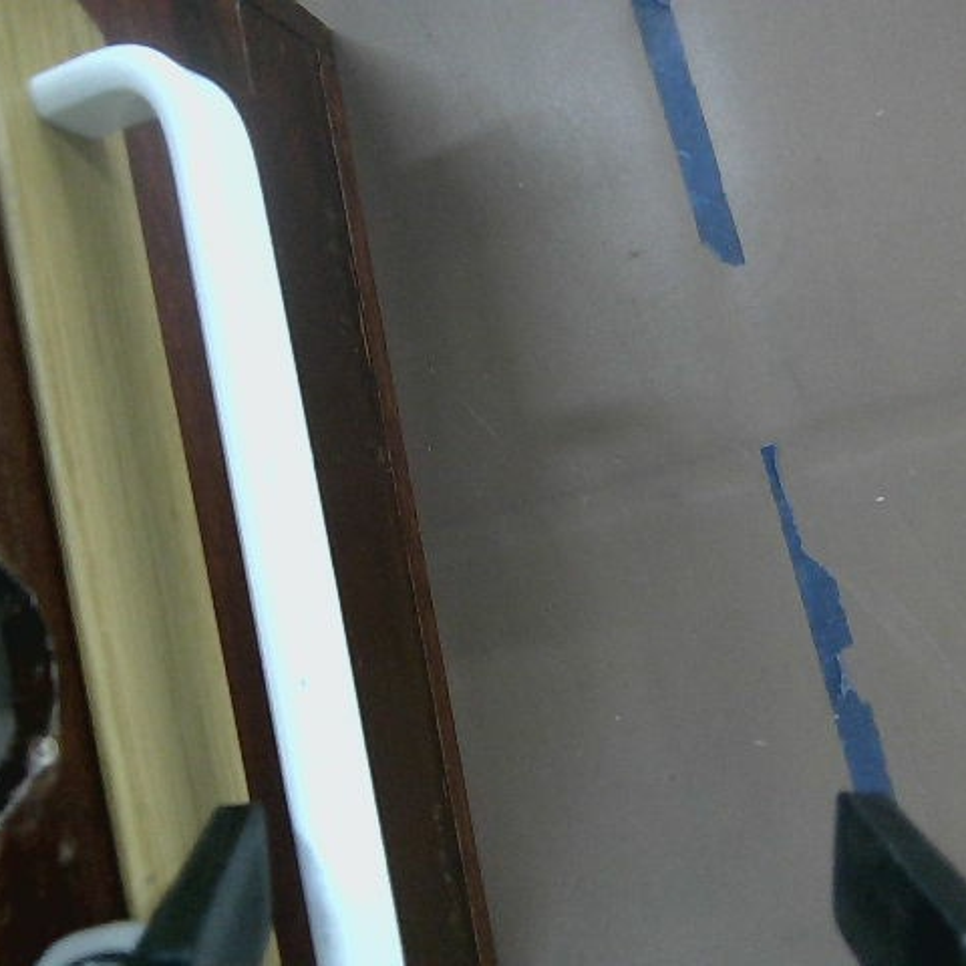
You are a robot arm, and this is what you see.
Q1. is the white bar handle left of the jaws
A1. yes

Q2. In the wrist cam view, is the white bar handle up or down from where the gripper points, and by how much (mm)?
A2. up by 121 mm

